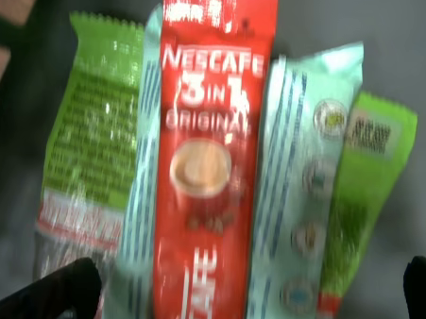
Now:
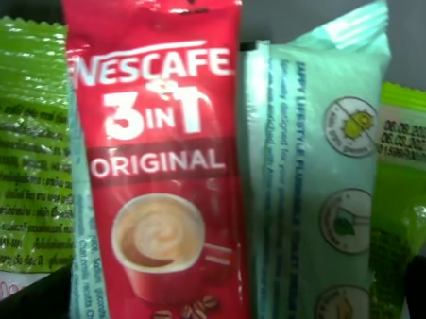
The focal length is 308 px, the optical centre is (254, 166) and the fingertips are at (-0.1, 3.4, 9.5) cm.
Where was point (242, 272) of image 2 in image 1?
[249, 202]
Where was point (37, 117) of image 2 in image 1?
[107, 87]
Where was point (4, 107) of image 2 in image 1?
[88, 76]
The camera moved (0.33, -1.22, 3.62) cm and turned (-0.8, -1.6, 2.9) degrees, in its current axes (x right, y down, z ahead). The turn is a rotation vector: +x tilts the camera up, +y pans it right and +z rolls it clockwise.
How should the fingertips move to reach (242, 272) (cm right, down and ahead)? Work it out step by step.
Match in image 1: (249, 202)
Lens distortion: small
With the camera's turn undone = (249, 202) rotated by (0.8, 1.6, -2.9) degrees = (259, 198)
Disparity in y = 198 - 272 = -74 px
Pixels from centre = 198 - 166 = 32 px
Depth = (focal length × move down - pixels from centre × move ahead) / disparity = (308 × (-1.22) - 32 × 3.62) / (-74) = (-375.76 - 115.84) / (-74) = -491.6 / (-74) = 6.6 cm
Right of the camera = (x - centre x) × depth / focal length = (242 - 254) × 6.6 / 308 = -0.3 cm
Down from the camera = (y - centre y) × depth / focal length = (272 - 166) × 6.6 / 308 = 2.3 cm
From the fingertips = (right, down, depth) - fingertips = (-0.3, 2.3, 6.6) - (-0.1, 3.4, 9.5) = (-0.2, -1.1, -2.9) cm
Between the fingers? no
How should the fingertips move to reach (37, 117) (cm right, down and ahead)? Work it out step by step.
Match in image 1: (107, 87)
Lens distortion: small
With the camera's turn undone = (107, 87) rotated by (0.8, 1.6, -2.9) degrees = (113, 91)
Disparity in x = 113 - 37 = 76 px
Pixels from centre = 113 - 254 = -141 px
Depth = (focal length × move right - pixels from centre × move ahead) / disparity = (308 × 0.33 - (-141) × 3.62) / 76 = (101.64 - (-510.42)) / 76 = 612.06 / 76 = 8.1 cm
Right of the camera = (x - centre x) × depth / focal length = (37 - 254) × 8.1 / 308 = -5.7 cm
Down from the camera = (y - centre y) × depth / focal length = (117 - 166) × 8.1 / 308 = -1.3 cm
From the fingertips = (right, down, depth) - fingertips = (-5.7, -1.3, 8.1) - (-0.1, 3.4, 9.5) = (-5.6, -4.7, -1.4) cm
Between the fingers? no
